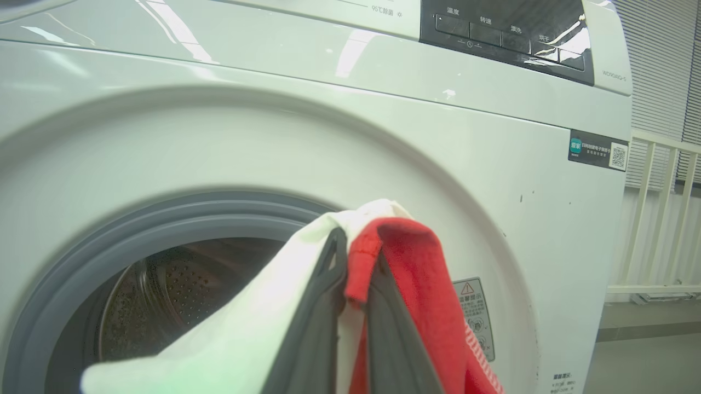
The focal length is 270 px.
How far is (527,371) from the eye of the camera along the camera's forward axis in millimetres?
218

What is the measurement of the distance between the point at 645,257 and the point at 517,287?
6.133 ft

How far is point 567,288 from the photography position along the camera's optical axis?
0.206m

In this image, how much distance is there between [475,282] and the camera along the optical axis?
20.5 centimetres

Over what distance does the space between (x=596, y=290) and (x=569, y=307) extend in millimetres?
24

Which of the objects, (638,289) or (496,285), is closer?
(496,285)

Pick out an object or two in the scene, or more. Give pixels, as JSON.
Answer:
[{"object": "clothes", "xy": [421, 284]}]

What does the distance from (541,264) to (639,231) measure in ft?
5.819

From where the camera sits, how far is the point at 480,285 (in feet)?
0.676

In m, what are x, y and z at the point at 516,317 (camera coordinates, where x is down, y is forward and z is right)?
(0.086, 0.212, 0.134)

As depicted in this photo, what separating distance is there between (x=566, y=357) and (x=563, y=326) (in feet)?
0.100

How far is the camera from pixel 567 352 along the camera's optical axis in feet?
0.708

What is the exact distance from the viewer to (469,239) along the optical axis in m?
0.202

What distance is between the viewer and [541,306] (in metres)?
0.209

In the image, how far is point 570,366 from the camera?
0.218 m

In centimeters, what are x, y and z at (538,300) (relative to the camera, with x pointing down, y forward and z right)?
(7.1, 20.8, 14.8)
